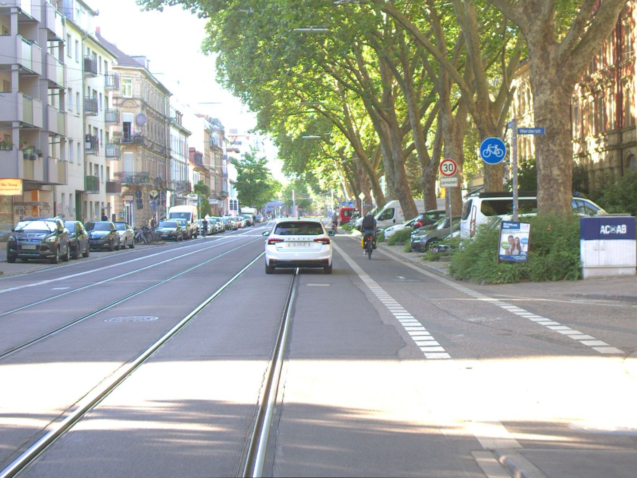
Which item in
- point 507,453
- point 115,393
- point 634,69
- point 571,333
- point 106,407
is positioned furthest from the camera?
point 634,69

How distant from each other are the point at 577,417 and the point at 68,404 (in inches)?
159

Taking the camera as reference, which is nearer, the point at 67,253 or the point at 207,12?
the point at 207,12

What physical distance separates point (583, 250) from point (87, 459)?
74.9 ft

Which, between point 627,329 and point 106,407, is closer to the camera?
point 106,407

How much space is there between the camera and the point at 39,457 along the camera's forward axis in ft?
28.3

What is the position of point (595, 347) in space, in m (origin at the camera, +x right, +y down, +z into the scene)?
(3.12, 1.21, 15.41)

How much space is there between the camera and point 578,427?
1016cm

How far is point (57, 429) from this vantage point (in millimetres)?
9755

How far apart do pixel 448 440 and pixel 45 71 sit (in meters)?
64.9

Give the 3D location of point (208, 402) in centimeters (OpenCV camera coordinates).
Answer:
(-89, 131, 1099)

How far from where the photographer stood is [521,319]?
19.3m

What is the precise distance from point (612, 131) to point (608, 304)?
178 feet

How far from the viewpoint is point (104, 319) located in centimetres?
2004

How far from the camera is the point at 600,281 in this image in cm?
2929

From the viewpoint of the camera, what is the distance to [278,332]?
1759 cm

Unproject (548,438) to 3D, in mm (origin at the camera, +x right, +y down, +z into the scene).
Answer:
(1620, 1398, 9650)

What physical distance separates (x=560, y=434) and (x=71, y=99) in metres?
72.0

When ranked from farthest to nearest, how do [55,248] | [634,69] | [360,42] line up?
1. [634,69]
2. [360,42]
3. [55,248]

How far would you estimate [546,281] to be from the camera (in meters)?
29.8

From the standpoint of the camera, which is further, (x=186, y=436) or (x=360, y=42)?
(x=360, y=42)

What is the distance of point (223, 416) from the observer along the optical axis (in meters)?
10.2

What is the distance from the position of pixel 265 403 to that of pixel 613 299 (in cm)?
1499
